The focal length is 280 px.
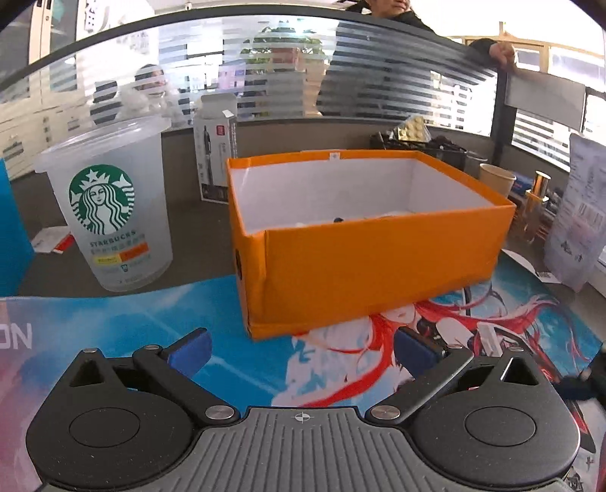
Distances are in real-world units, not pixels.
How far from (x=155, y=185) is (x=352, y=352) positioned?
254 millimetres

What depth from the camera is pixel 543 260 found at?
341 mm

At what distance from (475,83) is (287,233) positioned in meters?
0.662

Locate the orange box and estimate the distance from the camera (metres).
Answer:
(363, 242), 0.201 metres

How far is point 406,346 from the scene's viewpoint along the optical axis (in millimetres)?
118

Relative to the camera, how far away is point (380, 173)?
1.295 feet

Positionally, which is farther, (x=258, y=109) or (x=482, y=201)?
(x=258, y=109)

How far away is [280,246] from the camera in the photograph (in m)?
0.186

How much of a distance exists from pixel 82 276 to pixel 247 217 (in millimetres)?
250

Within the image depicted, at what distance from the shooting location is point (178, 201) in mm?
475

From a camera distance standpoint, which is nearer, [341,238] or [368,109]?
[341,238]

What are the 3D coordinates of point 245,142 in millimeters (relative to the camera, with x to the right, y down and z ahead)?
(-103, -210, 460)

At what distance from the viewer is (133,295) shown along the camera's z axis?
0.271m

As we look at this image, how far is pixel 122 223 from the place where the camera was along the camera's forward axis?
237mm

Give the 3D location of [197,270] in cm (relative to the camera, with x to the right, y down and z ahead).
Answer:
(-12.5, 1.0, 31.6)

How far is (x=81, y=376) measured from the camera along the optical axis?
67mm

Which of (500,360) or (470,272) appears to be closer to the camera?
(500,360)

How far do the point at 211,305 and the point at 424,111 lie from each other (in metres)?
0.563
